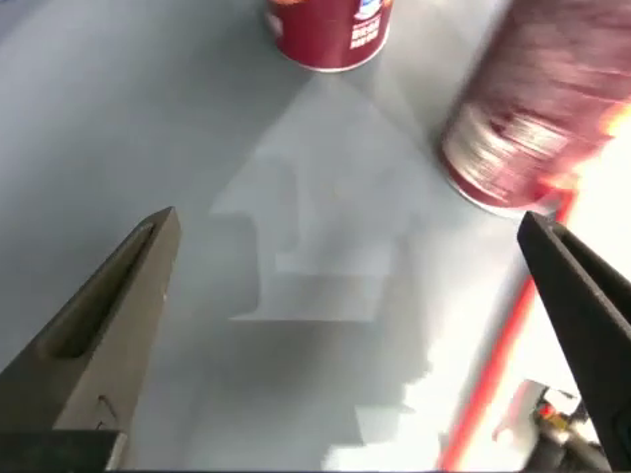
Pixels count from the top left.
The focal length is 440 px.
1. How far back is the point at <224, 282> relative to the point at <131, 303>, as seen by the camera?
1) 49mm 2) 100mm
2)
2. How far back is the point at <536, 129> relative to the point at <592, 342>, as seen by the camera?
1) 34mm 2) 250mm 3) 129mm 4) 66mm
4)
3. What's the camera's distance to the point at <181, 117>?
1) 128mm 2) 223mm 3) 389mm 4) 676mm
2)
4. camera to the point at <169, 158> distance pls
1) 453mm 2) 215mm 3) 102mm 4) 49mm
2)
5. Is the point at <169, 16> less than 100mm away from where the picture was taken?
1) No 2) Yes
1)
